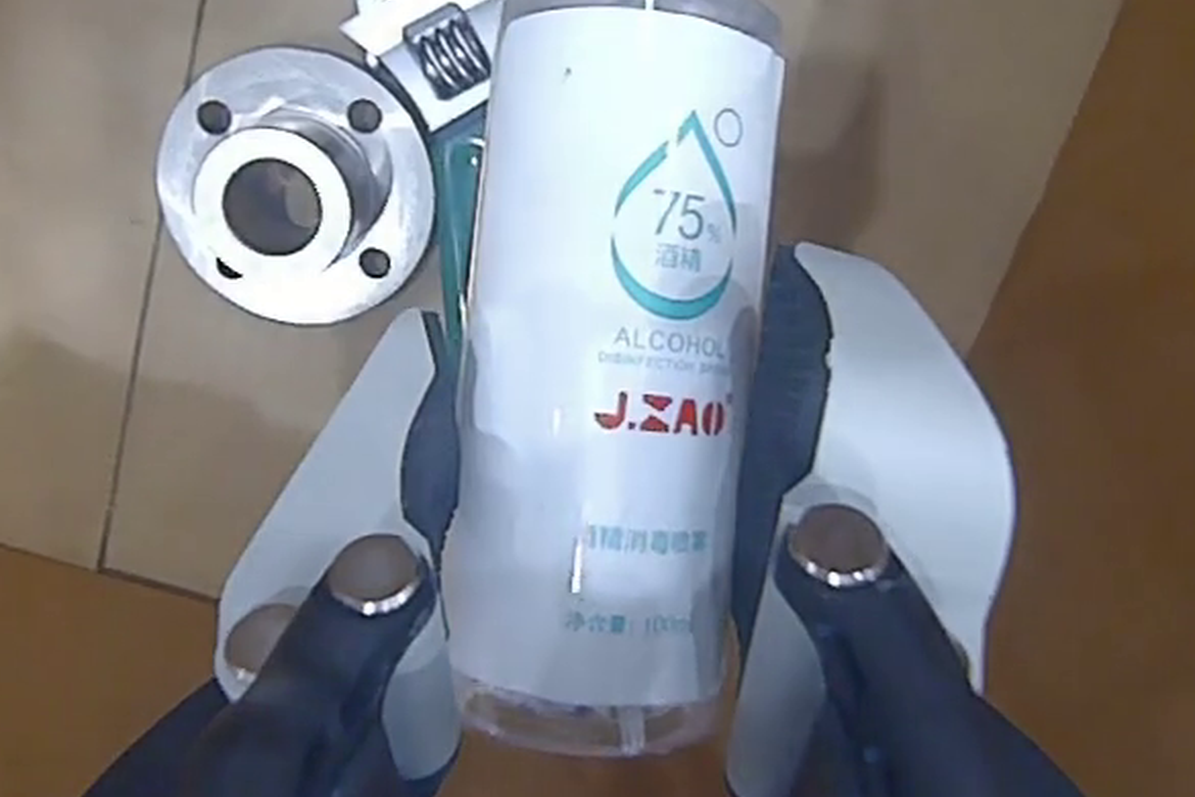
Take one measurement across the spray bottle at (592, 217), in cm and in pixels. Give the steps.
Actual size ≈ 3.5 cm
Edge pixels: (479, 208), (766, 233)
Apparent size = √((766 - 479)² + (233 - 208)²) = 288 px
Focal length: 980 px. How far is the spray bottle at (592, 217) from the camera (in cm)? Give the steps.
Depth = focal length × actual size / apparent size = 980 × 3.5 / 288 = 11.9 cm
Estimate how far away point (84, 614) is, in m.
0.221
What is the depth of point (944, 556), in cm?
9.2
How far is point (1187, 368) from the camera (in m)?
0.163
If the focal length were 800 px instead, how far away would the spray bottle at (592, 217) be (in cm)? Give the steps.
Depth = focal length × actual size / apparent size = 800 × 3.5 / 288 = 9.7 cm
